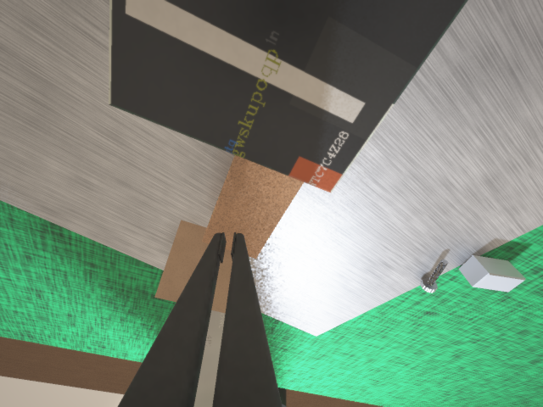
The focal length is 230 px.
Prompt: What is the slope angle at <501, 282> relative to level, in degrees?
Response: 0

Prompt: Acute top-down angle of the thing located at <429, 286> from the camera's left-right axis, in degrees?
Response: 90

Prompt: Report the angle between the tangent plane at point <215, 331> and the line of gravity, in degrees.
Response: 19

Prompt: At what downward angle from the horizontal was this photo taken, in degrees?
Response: 54

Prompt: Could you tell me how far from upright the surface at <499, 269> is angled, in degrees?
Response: 0

